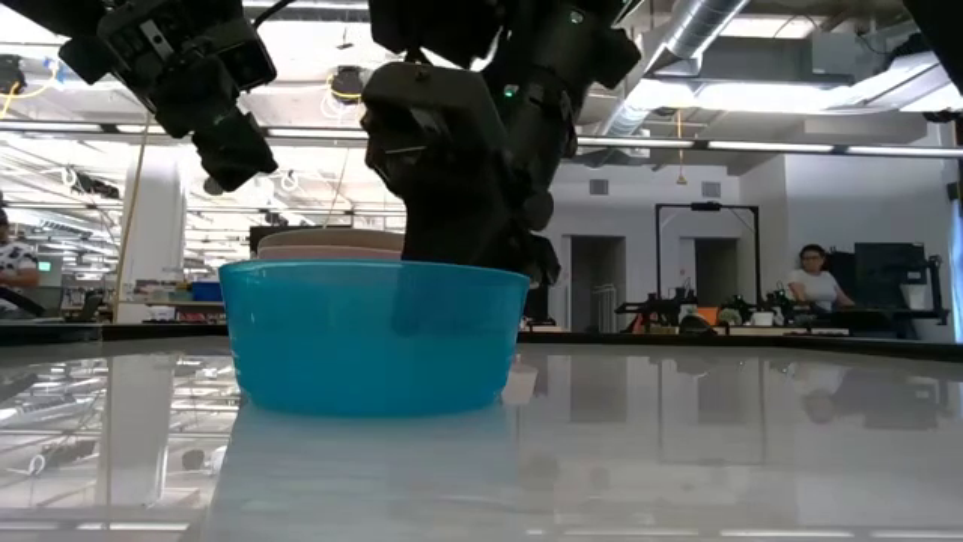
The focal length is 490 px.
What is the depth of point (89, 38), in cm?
42.0
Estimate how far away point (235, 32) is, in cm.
42.3
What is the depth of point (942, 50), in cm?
37.3
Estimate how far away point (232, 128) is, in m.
0.380
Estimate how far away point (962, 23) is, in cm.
35.5
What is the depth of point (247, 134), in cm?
38.1
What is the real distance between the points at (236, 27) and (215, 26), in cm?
1.8
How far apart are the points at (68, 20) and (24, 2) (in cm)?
3.1
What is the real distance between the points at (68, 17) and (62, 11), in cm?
0.9
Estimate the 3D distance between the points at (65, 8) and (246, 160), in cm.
19.9
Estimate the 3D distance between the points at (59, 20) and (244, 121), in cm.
21.3
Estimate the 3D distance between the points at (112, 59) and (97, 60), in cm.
3.0
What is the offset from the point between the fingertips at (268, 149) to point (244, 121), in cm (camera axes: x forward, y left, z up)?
-1.3, 1.3, 1.9
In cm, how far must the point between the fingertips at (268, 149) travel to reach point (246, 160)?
3.0
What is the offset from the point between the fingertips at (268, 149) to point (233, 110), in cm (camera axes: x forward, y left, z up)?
-1.3, 2.1, 2.7
